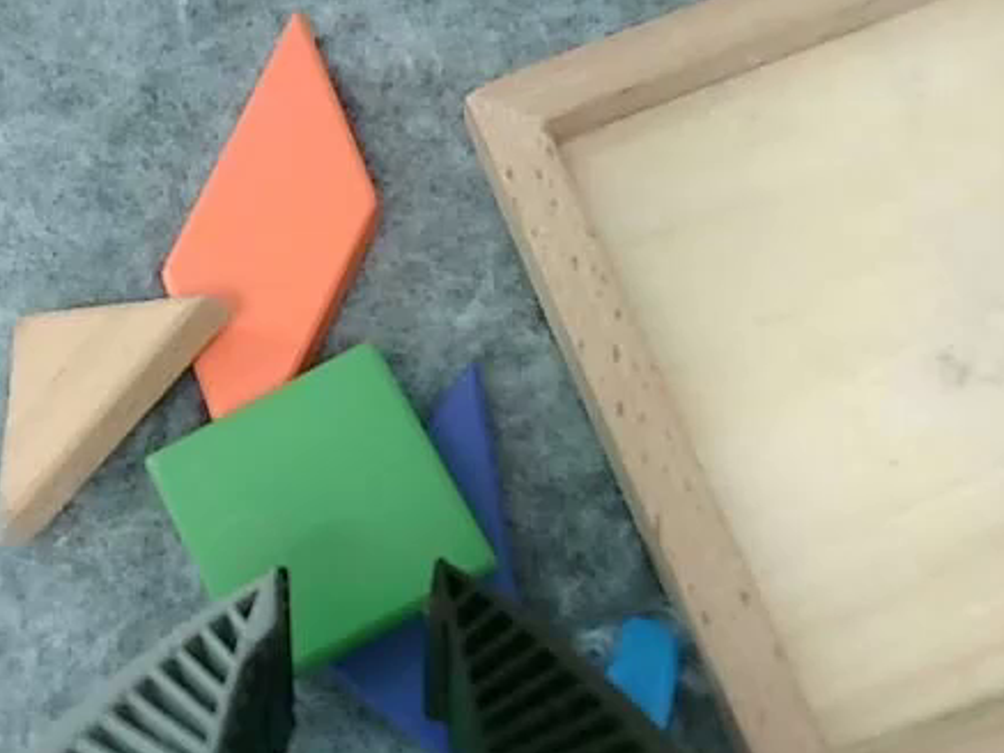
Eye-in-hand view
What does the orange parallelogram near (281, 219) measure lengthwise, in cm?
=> About 5.0 cm.
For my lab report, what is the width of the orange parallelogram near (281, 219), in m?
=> About 0.027 m.
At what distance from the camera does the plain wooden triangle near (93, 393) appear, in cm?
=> About 15.3 cm.
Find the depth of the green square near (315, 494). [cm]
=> About 13.7 cm.
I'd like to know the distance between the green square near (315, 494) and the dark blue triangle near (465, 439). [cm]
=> About 2.4 cm.
